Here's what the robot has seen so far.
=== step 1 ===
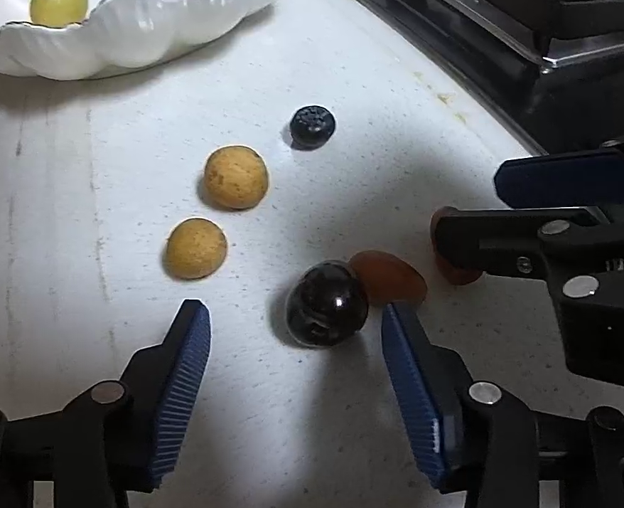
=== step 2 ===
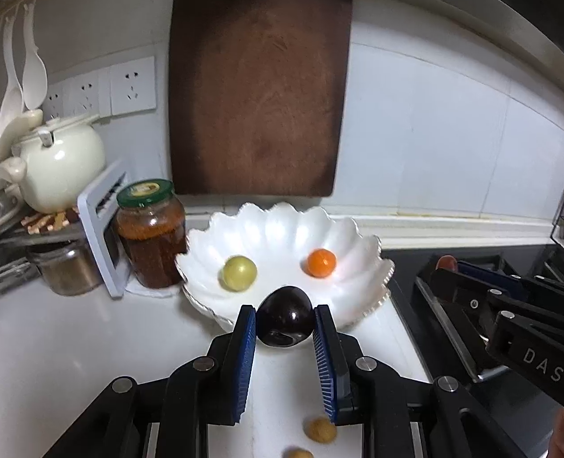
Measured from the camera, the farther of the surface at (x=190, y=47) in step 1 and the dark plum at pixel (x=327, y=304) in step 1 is the surface at (x=190, y=47) in step 1.
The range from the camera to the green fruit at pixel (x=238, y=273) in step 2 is 34.2 centimetres.
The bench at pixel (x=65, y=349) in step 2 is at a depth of 25.1 centimetres.
